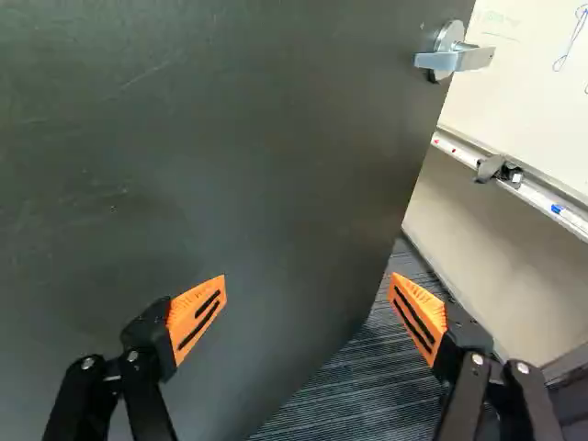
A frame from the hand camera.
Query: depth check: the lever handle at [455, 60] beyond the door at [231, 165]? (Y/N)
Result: Y
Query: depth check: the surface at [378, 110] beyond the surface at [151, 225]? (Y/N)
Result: Y
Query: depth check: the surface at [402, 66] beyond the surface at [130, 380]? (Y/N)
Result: Y
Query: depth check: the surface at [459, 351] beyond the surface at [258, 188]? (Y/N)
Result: N
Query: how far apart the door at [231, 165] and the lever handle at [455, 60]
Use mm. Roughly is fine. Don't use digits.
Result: three hundred thirty-two millimetres
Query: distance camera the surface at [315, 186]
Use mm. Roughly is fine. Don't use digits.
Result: three hundred forty-two millimetres
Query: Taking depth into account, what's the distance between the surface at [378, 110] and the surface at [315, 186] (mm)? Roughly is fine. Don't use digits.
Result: one hundred fifty-four millimetres
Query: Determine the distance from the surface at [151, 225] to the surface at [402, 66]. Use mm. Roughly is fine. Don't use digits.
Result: four hundred millimetres
